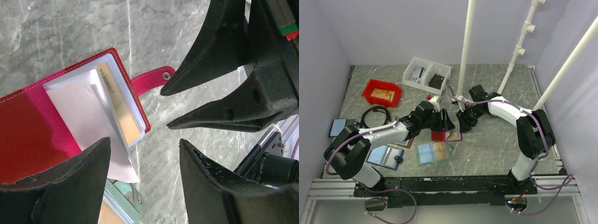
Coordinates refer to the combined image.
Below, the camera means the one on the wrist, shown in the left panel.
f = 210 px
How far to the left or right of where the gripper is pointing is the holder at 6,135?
Left: 0.102 m

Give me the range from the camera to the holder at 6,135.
0.152 m

